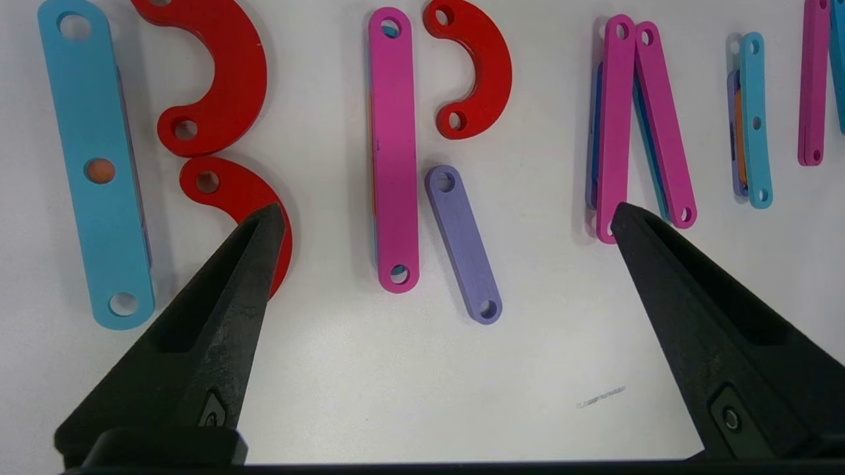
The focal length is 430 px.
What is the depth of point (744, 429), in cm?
7.2
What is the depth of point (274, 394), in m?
0.195
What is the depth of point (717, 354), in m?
0.078
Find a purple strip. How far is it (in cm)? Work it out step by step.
Location: (462, 245)
Endpoints: (437, 165), (489, 324)
Span in the image = √((489 - 437)² + (324 - 165)²) = 167 px
Physical span ≈ 8.8 cm
Distance = focal length × physical span / span in the image = 430 × 8.8 / 167 = 22.7 cm
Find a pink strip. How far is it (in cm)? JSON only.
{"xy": [393, 151], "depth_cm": 19.7}
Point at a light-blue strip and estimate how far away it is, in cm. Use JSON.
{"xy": [100, 165], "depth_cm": 15.7}
